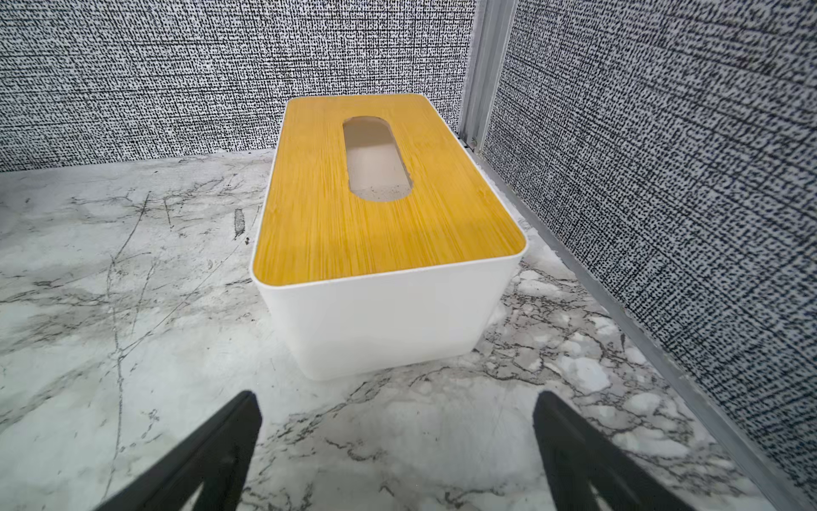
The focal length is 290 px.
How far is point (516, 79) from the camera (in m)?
0.39
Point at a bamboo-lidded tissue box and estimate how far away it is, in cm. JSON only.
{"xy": [392, 243], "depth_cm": 13.7}
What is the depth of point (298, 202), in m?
0.15
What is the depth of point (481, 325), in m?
0.17
